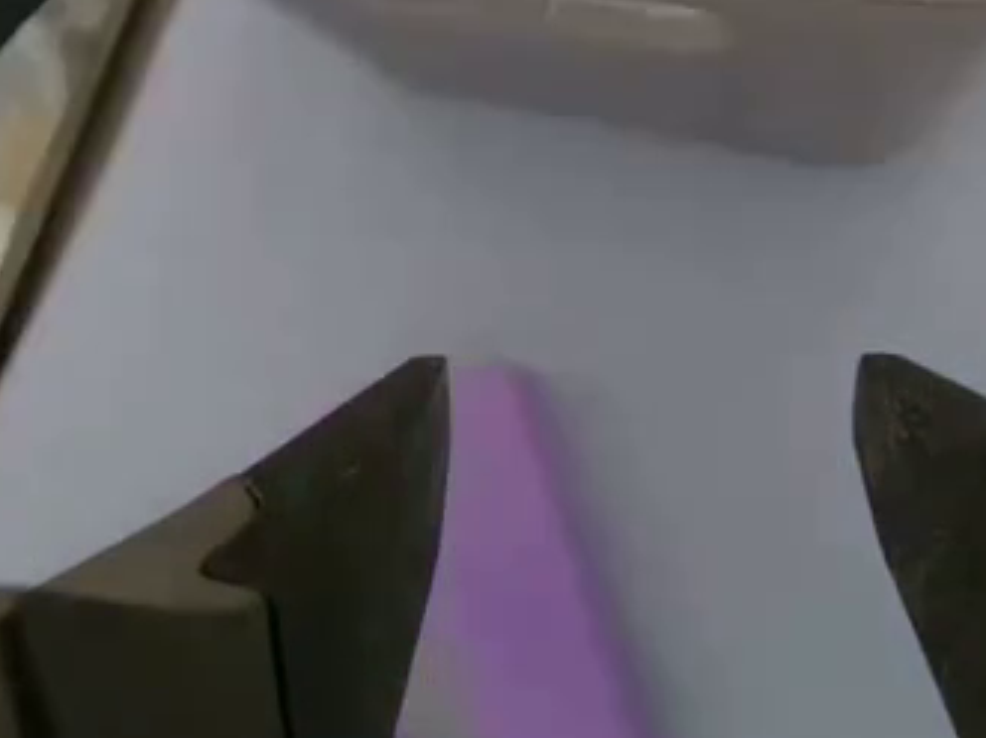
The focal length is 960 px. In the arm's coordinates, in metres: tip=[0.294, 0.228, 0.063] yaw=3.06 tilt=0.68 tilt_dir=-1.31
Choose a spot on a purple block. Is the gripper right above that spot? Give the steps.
Purple block: at (537, 552)
Where the gripper would land: (707, 427)
Error right in the picture ≈ -0.025 m
Error up in the picture ≈ -0.020 m
Picture right, in the arm's axes = (cos(yaw), sin(yaw)) = (cos(3.06), sin(3.06)) = (-0.997, 0.082)
Picture up, in the arm's axes = (-sin(yaw), cos(yaw)) = (-0.082, -0.997)
Move = error right × picture right + error up × picture up = -0.025 × (-0.997, 0.082) + (-0.020) × (-0.082, -0.997) = (0.027, 0.018) m
Target = tip + move = (0.294, 0.228) + (0.027, 0.018) = (0.321, 0.246) m
Length of the move = √(0.027² + 0.018²) = 0.032 m
Lined up (within 0.02 m)? 0.032 ≥ 0.02, so no
